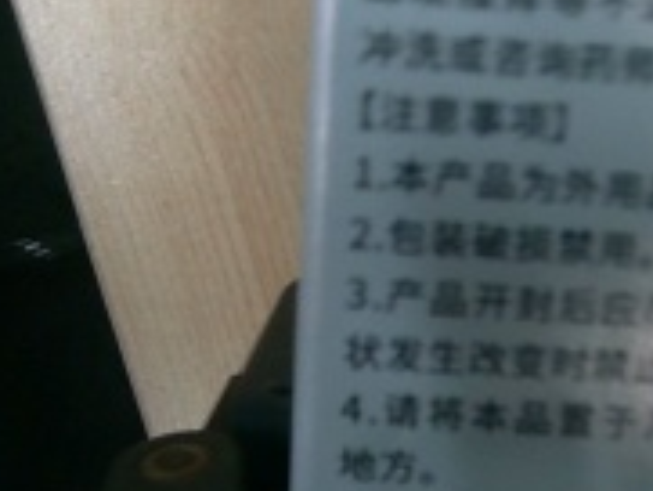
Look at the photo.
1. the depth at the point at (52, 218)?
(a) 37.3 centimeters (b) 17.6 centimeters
b
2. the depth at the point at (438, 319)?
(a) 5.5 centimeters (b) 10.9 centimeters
a
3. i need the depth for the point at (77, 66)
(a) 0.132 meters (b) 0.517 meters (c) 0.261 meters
a
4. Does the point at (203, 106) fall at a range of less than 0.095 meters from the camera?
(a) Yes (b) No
b
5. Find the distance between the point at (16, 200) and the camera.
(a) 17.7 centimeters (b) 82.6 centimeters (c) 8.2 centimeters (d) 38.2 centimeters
a
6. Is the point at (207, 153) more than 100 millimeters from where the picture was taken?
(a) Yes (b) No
a
